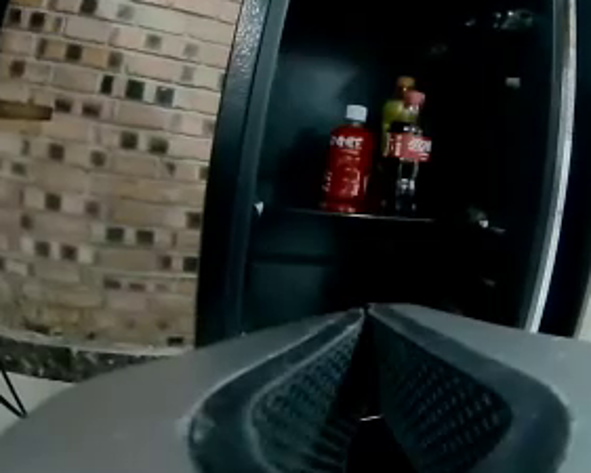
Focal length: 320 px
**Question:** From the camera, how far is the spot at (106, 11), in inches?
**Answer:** I'd say 26.7 inches.

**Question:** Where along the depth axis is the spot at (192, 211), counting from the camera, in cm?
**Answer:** Looks like 90.5 centimetres.

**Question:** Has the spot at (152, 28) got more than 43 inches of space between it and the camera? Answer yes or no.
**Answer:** No

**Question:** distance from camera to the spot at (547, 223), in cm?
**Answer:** It's about 31.6 centimetres away.

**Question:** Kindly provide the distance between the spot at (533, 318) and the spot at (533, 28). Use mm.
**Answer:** Just about 389 millimetres.

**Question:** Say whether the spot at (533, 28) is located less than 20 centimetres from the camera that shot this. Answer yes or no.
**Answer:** No

